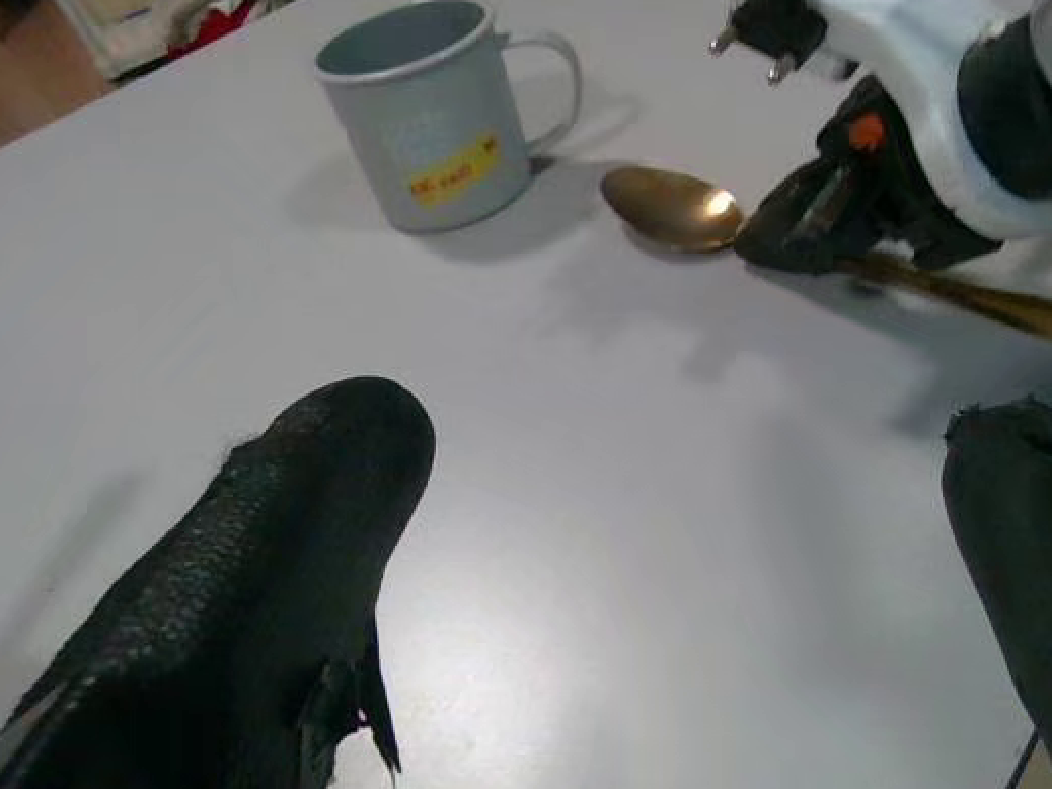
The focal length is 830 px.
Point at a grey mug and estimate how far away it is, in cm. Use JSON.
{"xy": [414, 78], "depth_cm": 32.5}
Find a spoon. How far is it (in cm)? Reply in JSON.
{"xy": [675, 209], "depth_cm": 33.6}
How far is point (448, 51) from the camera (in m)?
0.326
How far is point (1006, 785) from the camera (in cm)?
17.4
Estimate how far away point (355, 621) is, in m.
0.080
